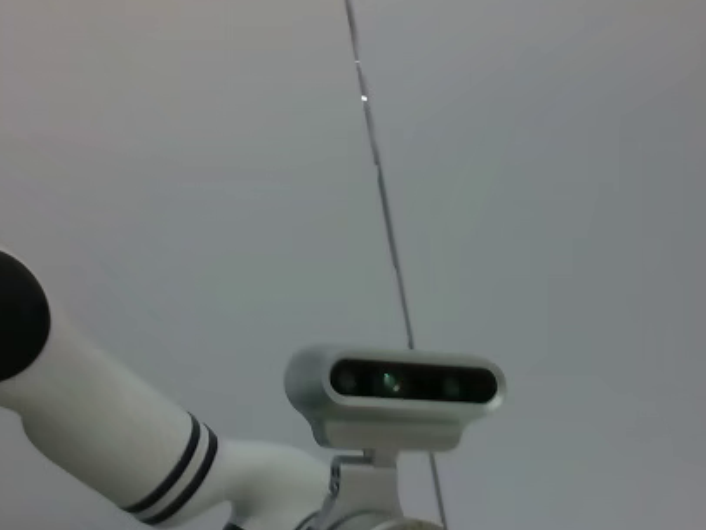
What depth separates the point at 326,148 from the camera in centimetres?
84.6

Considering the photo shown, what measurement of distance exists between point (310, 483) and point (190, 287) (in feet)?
1.14

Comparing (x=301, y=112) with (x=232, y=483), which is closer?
(x=232, y=483)

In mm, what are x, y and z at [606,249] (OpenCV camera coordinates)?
(211, -13, 871)

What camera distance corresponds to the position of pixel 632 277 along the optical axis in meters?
0.87

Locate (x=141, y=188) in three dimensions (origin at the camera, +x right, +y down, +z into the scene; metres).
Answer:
(-0.162, -0.058, 0.829)

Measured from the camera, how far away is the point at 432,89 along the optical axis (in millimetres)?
862

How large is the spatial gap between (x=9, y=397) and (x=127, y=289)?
37.4 centimetres

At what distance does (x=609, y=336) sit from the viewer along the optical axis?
0.87m

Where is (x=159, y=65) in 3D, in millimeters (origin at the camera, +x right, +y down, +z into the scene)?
(-149, -154, 837)

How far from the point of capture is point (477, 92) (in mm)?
866

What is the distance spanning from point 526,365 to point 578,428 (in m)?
0.07

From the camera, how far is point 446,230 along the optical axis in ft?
2.81

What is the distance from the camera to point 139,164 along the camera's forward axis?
83.0 centimetres

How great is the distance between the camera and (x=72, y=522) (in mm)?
810

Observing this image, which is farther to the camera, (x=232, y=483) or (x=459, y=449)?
(x=459, y=449)

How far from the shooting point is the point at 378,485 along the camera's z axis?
0.46 meters

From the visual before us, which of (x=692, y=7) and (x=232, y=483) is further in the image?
(x=692, y=7)

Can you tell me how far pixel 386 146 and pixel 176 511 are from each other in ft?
1.41

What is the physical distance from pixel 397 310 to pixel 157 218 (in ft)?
0.66

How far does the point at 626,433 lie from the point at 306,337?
0.916 ft
